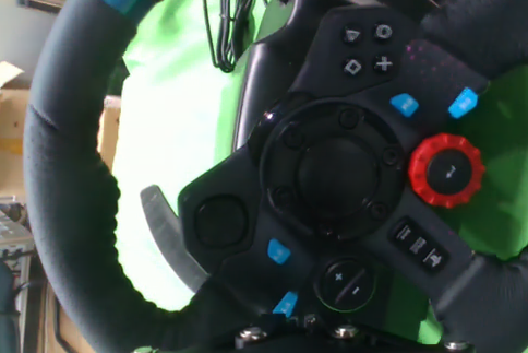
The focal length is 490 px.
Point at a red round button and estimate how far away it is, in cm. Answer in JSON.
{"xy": [446, 166], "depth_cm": 24.0}
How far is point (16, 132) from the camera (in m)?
1.56
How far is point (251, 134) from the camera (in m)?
0.24
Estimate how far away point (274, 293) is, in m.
0.25
